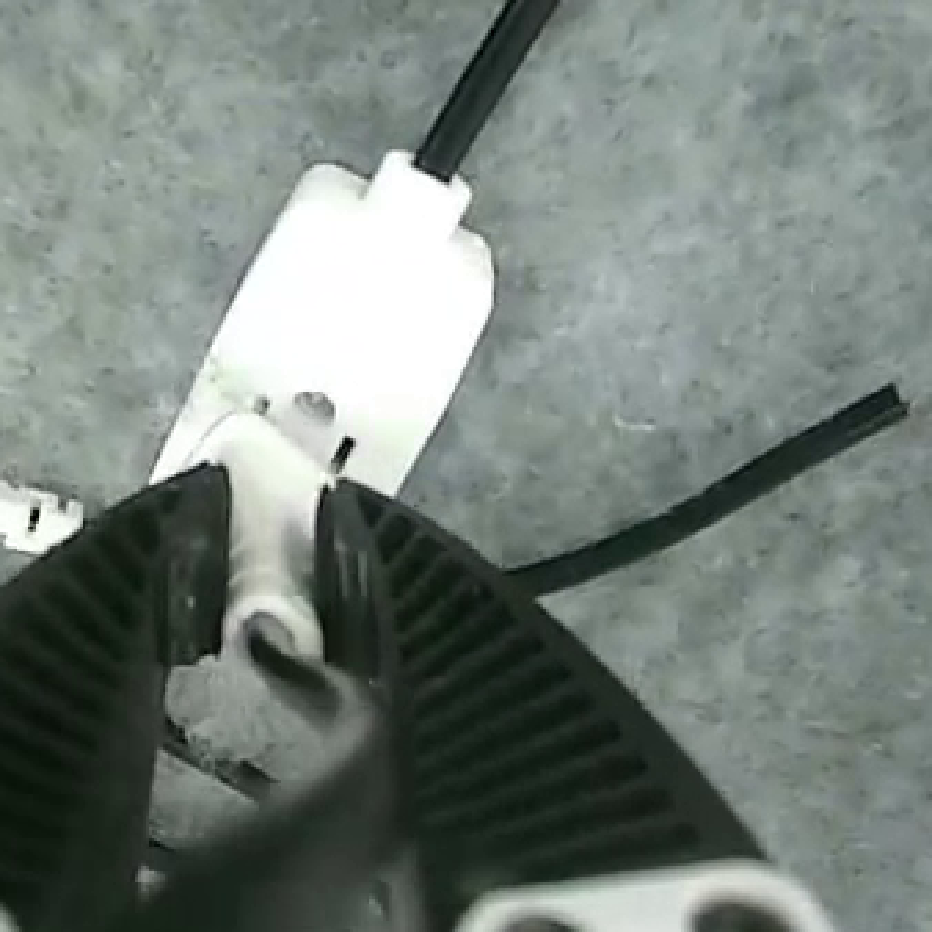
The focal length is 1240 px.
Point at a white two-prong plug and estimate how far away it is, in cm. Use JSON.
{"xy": [263, 599], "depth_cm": 12.5}
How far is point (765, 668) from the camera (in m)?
0.194
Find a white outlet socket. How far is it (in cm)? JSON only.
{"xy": [340, 312], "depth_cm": 14.6}
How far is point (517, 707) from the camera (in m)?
0.097
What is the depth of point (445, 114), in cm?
15.6
